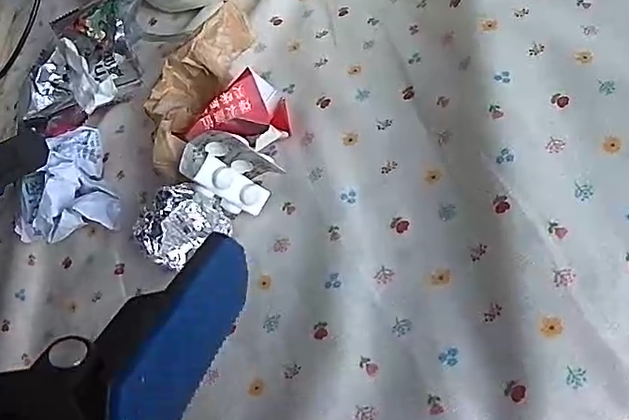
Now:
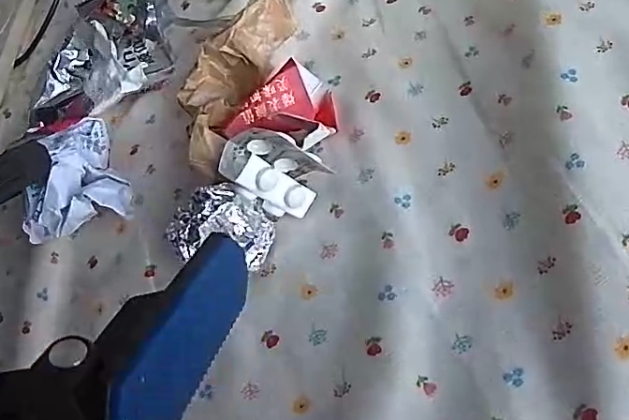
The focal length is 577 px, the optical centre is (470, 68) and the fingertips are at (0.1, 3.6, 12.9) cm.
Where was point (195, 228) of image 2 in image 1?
[157, 224]
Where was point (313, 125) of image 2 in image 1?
[265, 127]
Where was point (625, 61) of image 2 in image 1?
[557, 62]
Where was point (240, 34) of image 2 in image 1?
[200, 46]
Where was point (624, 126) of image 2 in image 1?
[554, 123]
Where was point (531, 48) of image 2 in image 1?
[467, 53]
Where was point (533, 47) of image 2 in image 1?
[469, 52]
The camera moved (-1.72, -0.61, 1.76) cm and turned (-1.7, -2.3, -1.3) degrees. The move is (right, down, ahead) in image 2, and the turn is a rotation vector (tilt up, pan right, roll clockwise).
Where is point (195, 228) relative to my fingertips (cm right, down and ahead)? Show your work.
Match in image 1: (157, 224)
Lens distortion: too large to triangulate
Depth ≈ 20.2 cm
Right of the camera ≈ -10.8 cm
Down from the camera ≈ 6.3 cm
Offset = (right, down, depth) - fingertips = (-10.8, 6.3, 20.2) - (0.1, 3.6, 12.9) = (-10.9, 2.7, 7.3) cm
Would closing now pinch that exact spot? no
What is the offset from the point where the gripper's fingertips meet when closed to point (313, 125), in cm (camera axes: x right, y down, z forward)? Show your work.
Match in image 1: (265, 127)
Lens distortion: too large to triangulate
Depth ≈ 23.2 cm
Right of the camera ≈ -6.5 cm
Down from the camera ≈ 2.4 cm
Offset = (right, down, depth) - fingertips = (-6.5, 2.4, 23.2) - (0.1, 3.6, 12.9) = (-6.6, -1.2, 10.3) cm
Would closing now pinch that exact spot? no
